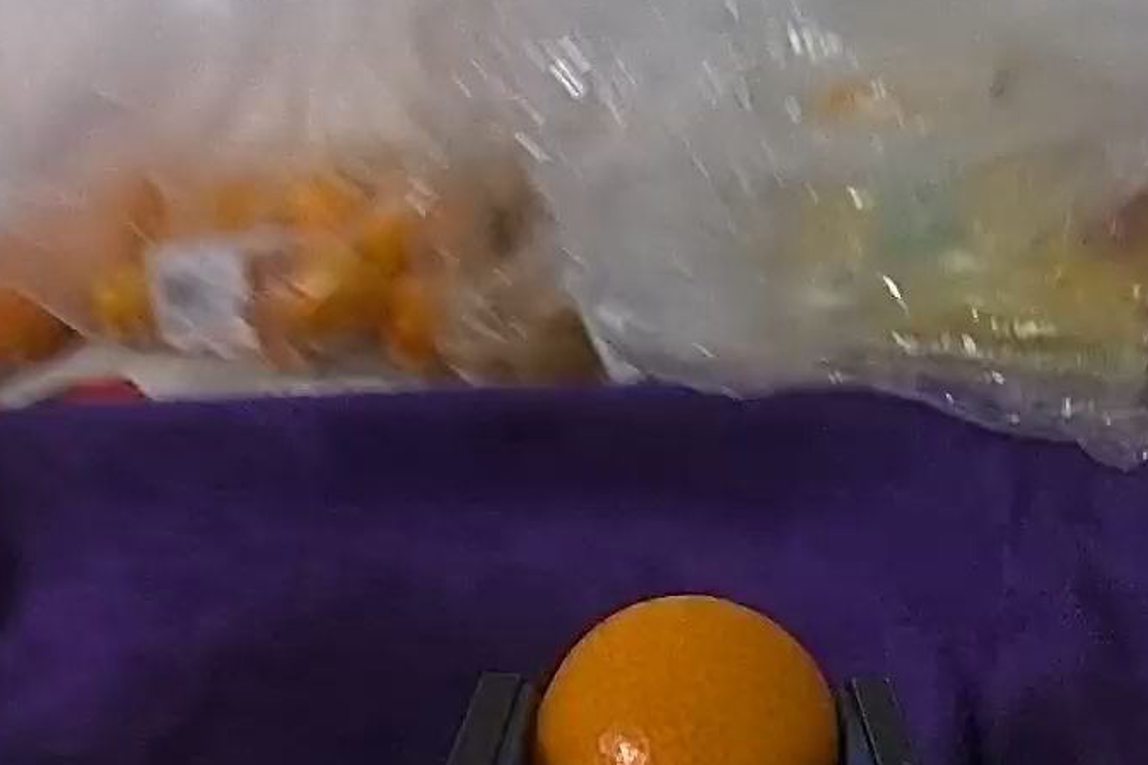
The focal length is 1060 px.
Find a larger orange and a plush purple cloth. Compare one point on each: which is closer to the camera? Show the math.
Larger orange: at (687, 723), depth ≈ 10.4 cm
Plush purple cloth: at (137, 653), depth ≈ 25.9 cm
Depths: 10.4 < 25.9
Closer to the camera: larger orange
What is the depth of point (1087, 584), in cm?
21.3
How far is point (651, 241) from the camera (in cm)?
26.9
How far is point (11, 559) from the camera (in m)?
0.281
